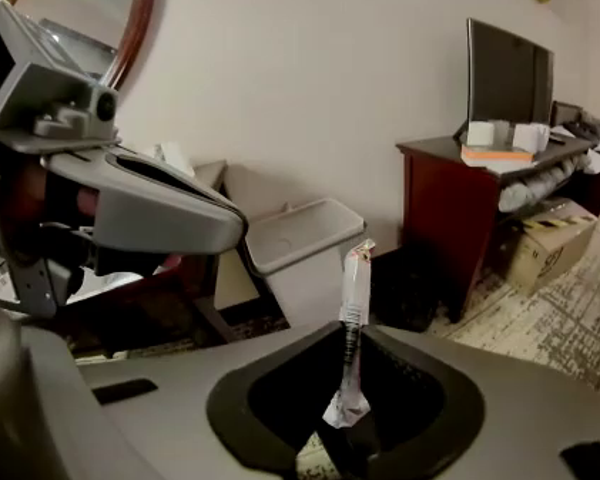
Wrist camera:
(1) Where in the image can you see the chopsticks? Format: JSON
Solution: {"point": null}
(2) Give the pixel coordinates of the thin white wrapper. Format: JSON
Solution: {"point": [352, 296]}
